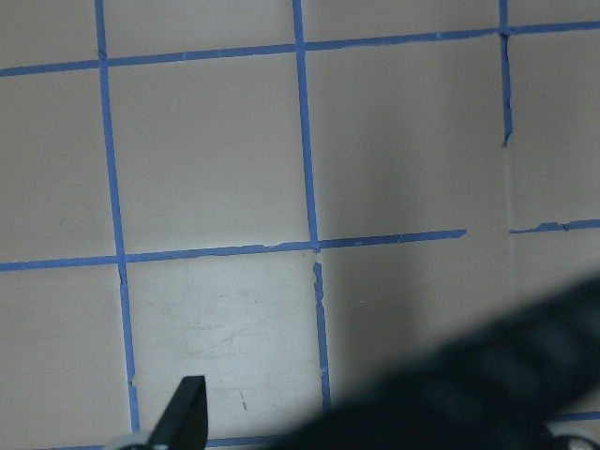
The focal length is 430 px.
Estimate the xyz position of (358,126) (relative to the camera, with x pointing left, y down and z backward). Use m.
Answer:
(-0.066, -0.119, -0.526)

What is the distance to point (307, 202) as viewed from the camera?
53.0 centimetres

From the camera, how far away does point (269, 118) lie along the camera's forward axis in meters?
0.526

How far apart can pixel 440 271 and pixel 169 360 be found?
0.353m

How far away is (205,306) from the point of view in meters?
0.536

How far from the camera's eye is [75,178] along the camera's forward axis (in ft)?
1.741

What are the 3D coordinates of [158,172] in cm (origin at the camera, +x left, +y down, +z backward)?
(17.7, -6.3, -53.0)

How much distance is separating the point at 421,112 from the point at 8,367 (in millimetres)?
602

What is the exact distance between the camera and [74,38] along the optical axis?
0.524m

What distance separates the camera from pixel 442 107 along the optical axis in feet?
1.719

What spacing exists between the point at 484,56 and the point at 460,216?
0.194 metres

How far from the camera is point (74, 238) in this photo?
0.534m

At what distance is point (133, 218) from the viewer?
532mm

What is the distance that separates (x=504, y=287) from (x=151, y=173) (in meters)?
0.455

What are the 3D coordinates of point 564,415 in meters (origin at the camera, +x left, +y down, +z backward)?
(-0.325, 0.239, -0.537)

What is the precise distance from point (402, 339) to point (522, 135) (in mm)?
289

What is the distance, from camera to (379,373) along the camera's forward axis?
1.764 feet

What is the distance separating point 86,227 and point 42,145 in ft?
0.371
